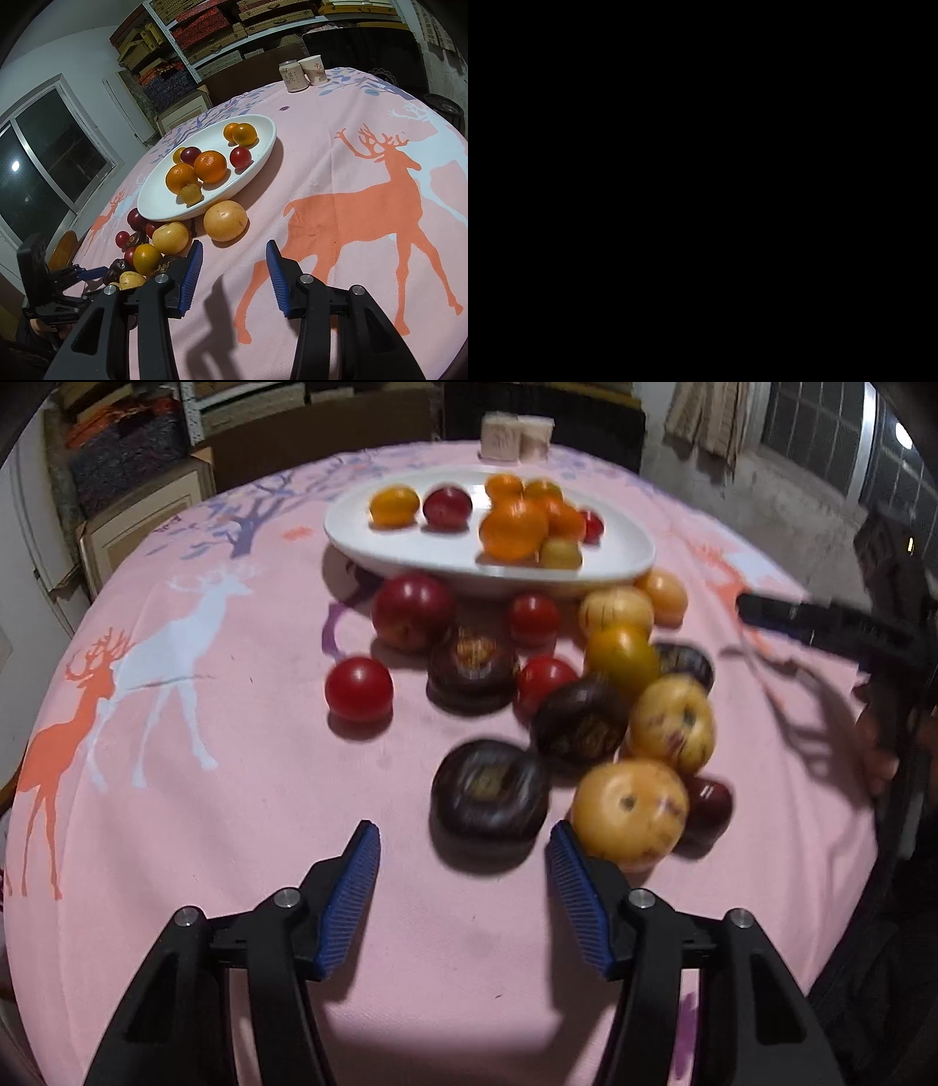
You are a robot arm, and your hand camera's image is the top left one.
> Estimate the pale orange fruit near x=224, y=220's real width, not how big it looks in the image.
Approximately 43 mm.
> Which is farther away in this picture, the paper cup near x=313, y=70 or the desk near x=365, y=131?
The paper cup.
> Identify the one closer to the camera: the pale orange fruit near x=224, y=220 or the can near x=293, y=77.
the pale orange fruit
